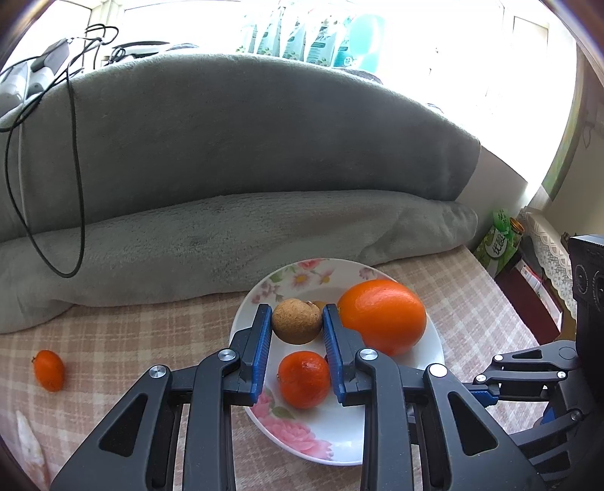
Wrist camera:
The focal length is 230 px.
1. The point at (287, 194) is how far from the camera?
21.5cm
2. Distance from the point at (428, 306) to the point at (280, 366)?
20.1cm
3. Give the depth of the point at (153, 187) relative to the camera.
16.4cm
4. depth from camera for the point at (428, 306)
24.5cm
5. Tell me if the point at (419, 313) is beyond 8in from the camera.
No
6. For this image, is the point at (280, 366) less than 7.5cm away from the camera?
No
